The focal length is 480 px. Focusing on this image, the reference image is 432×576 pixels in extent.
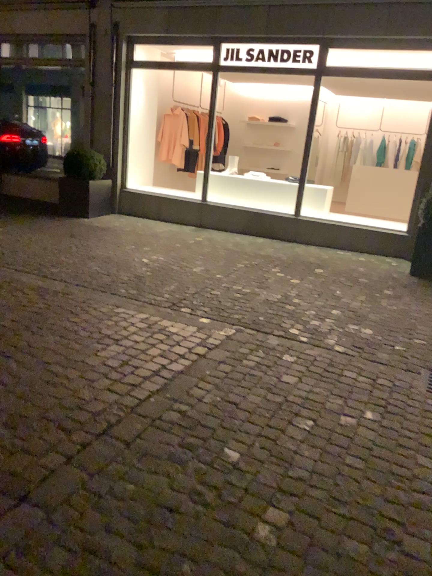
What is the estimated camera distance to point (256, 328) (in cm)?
375

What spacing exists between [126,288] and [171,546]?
297 centimetres

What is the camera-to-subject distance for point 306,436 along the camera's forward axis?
2367 millimetres

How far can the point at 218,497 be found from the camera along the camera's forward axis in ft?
6.28

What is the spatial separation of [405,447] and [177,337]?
166 cm

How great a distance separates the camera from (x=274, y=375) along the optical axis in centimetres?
300

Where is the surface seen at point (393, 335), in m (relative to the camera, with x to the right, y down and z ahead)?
(1.43, 0.43, 3.85)

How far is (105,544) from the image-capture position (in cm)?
165

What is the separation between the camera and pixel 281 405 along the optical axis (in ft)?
8.70

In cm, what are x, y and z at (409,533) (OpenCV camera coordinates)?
(73, 94, 180)

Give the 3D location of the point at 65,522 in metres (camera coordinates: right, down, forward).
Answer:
(-0.54, 0.86, 1.73)

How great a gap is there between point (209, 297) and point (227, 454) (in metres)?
2.30

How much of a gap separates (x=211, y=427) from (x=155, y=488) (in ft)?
1.68

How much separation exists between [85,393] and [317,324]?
2.07 meters

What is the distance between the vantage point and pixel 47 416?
2.36 metres

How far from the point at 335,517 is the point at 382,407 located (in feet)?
3.38

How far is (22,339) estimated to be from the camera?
3172 millimetres

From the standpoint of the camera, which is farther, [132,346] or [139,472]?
[132,346]

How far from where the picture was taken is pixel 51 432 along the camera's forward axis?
2240 mm
